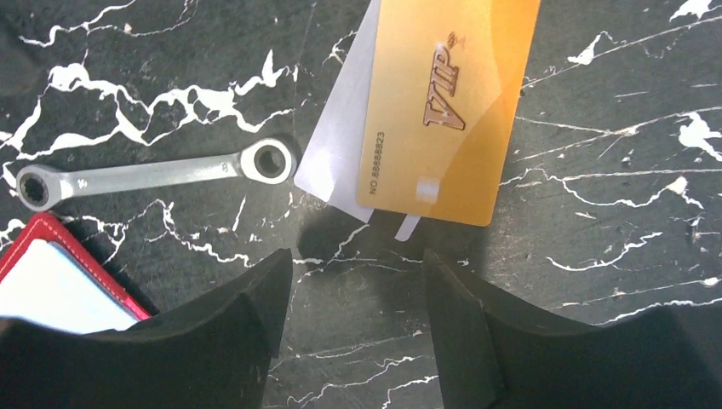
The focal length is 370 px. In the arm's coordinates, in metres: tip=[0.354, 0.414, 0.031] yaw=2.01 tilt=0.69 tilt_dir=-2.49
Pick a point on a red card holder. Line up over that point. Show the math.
Red card holder: at (46, 229)
Where the gripper would land: (360, 248)
Offset right in the image ≈ -0.150 m
Offset up in the image ≈ 0.004 m
Image right, in the arm's axes = (cos(yaw), sin(yaw)) = (cos(2.01), sin(2.01)) = (-0.425, 0.905)
Image up, in the arm's axes = (-sin(yaw), cos(yaw)) = (-0.905, -0.425)
Move = offset right × image right + offset up × image up = -0.150 × (-0.425, 0.905) + 0.004 × (-0.905, -0.425) = (0.060, -0.137) m
New position = tip + move = (0.354, 0.414) + (0.060, -0.137) = (0.414, 0.277) m
Distance to move = √(0.060² + (-0.137)²) = 0.150 m
Lined up to begin with (within 0.02 m)? 0.150 ≥ 0.02, so no
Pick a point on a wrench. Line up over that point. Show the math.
Wrench: at (48, 185)
Where the gripper would land: (360, 248)
Offset right in the image ≈ -0.145 m
Offset up in the image ≈ 0.025 m
Image right, in the arm's axes = (cos(yaw), sin(yaw)) = (cos(2.01), sin(2.01)) = (-0.425, 0.905)
Image up, in the arm's axes = (-sin(yaw), cos(yaw)) = (-0.905, -0.425)
Move = offset right × image right + offset up × image up = -0.145 × (-0.425, 0.905) + 0.025 × (-0.905, -0.425) = (0.039, -0.142) m
New position = tip + move = (0.354, 0.414) + (0.039, -0.142) = (0.393, 0.272) m
Distance to move = √(0.039² + (-0.142)²) = 0.147 m
Lined up to begin with (within 0.02 m)? 0.147 ≥ 0.02, so no
